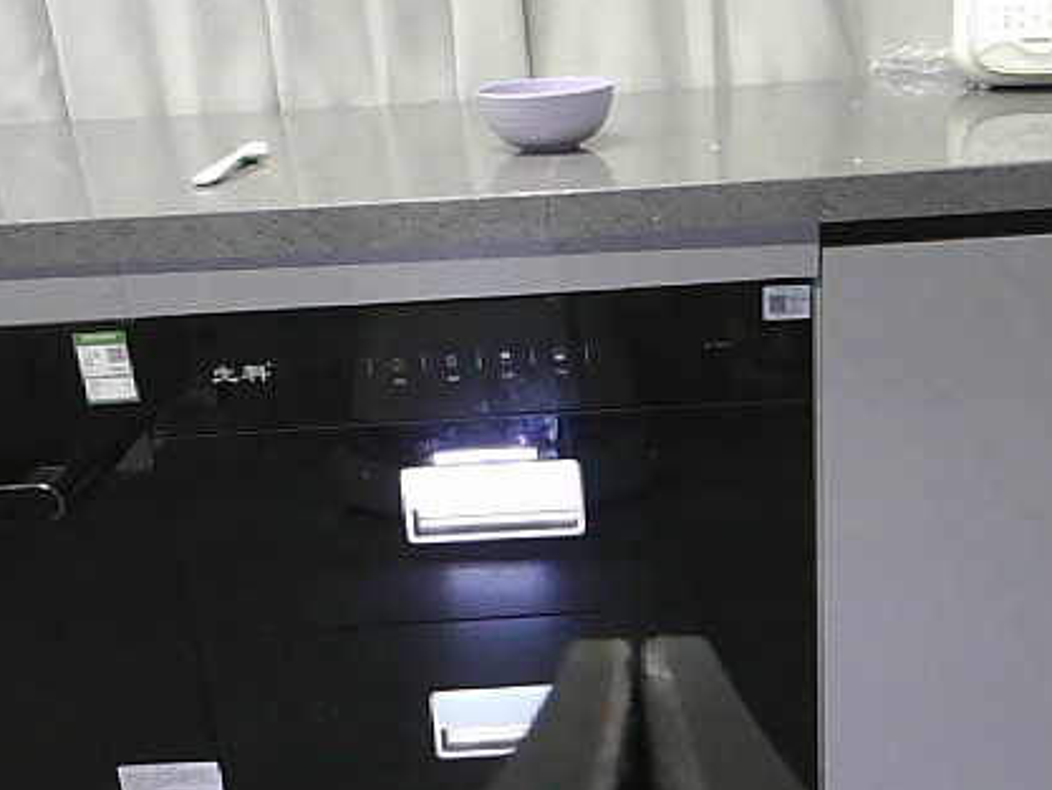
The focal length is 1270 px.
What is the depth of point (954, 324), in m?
1.080
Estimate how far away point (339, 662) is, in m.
1.213
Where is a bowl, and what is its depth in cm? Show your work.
Position in the image: (543, 112)
Edges: (483, 113), (606, 113)
Size in pixels = 606 - 483 = 123 px
Physical size ≈ 11.4 cm
Depth = focal length × physical size / size in pixels = 1270 × 11.4 / 123 = 117.7 cm
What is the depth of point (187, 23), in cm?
159.5
